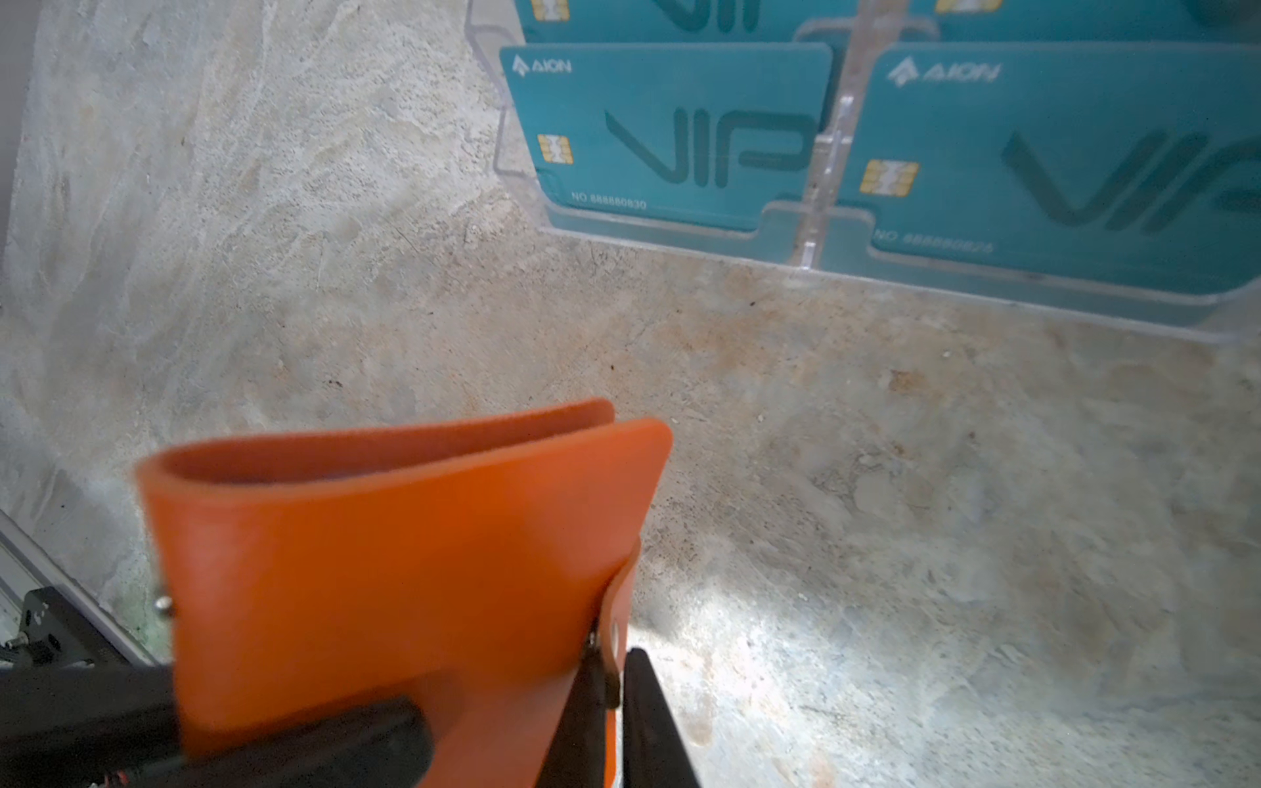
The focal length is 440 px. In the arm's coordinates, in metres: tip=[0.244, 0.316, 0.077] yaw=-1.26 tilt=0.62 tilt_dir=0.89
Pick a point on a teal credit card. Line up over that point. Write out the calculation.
Teal credit card: at (672, 132)
Going straight down, the gripper lands at: (672, 585)
Gap right in the image ≈ 0.011 m
Gap up in the image ≈ 0.126 m
Image right, in the arm's axes = (cos(yaw), sin(yaw)) = (cos(-1.26), sin(-1.26)) = (0.306, -0.952)
Image up, in the arm's axes = (-sin(yaw), cos(yaw)) = (0.952, 0.306)
Move = gap right × image right + gap up × image up = 0.011 × (0.306, -0.952) + 0.126 × (0.952, 0.306) = (0.123, 0.028) m
New position = tip + move = (0.244, 0.316) + (0.123, 0.028) = (0.367, 0.344) m
Length of the move = √(0.123² + 0.028²) = 0.126 m
Lined up before the move (within 0.02 m)? 0.126 ≥ 0.02, so no
